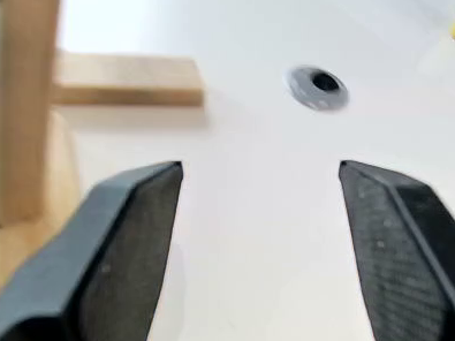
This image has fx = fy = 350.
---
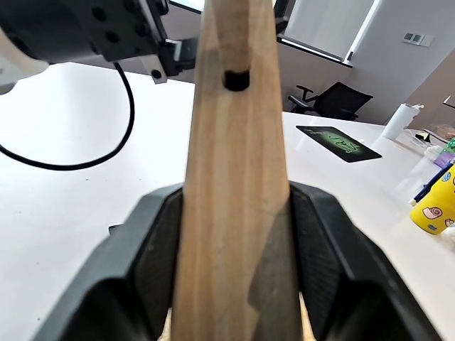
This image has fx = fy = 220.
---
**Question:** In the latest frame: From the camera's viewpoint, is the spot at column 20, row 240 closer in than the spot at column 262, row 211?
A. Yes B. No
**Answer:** B

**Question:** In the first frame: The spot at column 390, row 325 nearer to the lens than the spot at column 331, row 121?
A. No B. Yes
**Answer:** B

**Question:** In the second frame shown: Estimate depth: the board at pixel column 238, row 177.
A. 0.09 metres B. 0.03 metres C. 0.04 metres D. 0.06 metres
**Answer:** A

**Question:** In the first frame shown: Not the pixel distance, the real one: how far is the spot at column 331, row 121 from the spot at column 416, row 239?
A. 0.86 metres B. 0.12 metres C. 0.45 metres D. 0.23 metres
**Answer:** D

